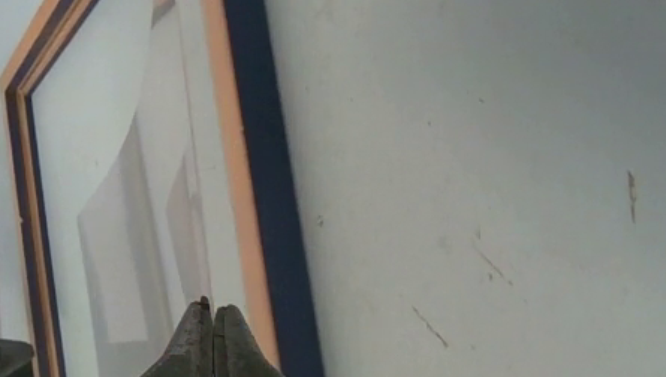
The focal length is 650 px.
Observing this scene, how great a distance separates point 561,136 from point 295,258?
0.335 feet

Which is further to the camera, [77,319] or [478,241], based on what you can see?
[77,319]

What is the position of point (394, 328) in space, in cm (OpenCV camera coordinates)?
(1.8, 4.4, 20.4)

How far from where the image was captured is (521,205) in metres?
0.172

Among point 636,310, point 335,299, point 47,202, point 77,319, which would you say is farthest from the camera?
point 47,202

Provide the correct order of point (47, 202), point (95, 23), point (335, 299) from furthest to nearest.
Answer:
1. point (47, 202)
2. point (95, 23)
3. point (335, 299)

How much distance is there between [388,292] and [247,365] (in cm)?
10.8

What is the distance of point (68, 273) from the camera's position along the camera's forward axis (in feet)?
1.454

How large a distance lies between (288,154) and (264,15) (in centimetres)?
5.5

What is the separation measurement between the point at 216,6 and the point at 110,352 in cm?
23.9

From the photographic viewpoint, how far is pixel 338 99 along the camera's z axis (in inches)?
8.70

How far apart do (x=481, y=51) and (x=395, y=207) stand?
5.1 centimetres

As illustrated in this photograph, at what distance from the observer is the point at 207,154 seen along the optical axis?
25.9cm

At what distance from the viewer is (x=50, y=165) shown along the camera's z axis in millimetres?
468

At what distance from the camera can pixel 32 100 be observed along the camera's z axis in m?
0.501

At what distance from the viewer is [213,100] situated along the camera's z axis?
0.832ft

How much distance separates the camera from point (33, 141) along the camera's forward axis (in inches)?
19.55

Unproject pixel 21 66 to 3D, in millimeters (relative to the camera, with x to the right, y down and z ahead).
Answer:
(-238, -95, 471)

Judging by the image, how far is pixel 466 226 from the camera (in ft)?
0.603

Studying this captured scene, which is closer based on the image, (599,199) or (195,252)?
(599,199)

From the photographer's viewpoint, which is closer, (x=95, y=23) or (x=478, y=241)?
(x=478, y=241)

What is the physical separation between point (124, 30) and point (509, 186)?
253 millimetres

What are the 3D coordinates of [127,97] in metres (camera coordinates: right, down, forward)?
(-0.114, -0.051, 0.350)
